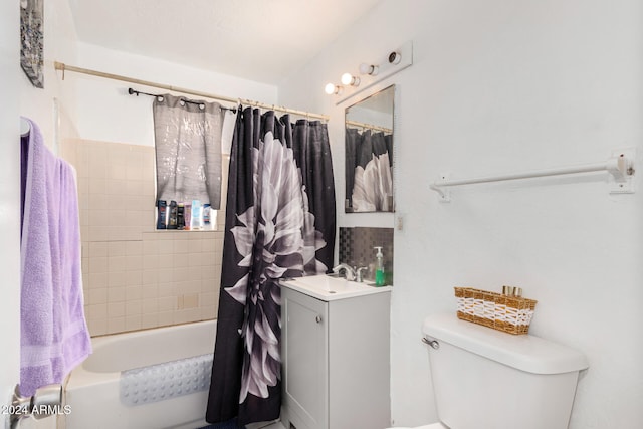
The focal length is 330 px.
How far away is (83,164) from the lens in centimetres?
242

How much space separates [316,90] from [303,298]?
156 centimetres

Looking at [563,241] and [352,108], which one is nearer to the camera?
[563,241]

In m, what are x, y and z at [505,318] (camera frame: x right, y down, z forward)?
(0.64, 0.36, 1.14)

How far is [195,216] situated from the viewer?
284cm

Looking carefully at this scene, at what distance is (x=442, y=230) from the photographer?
1537 millimetres

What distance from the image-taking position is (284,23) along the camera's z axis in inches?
81.7

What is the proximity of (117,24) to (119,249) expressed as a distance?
1560 millimetres

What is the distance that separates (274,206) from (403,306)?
0.95 m

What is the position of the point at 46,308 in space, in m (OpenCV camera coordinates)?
(-0.70, 0.24, 0.84)

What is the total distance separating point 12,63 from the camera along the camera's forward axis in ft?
1.73

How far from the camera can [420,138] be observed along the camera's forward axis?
1.66 m

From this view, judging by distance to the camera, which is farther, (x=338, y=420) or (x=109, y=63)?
(x=109, y=63)

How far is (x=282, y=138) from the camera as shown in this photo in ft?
6.88

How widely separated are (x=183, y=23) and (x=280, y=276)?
1.72 metres

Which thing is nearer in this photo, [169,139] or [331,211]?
[169,139]

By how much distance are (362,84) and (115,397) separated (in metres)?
2.27

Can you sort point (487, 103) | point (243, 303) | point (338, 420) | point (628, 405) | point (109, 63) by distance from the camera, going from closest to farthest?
1. point (628, 405)
2. point (487, 103)
3. point (338, 420)
4. point (243, 303)
5. point (109, 63)

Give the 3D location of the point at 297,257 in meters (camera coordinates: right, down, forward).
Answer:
(-0.15, 0.27, 2.08)

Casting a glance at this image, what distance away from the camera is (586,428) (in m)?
1.05

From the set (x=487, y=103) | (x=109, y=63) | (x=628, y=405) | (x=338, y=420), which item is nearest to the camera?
(x=628, y=405)

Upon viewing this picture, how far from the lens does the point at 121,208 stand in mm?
2535

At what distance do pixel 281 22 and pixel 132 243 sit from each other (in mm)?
1948
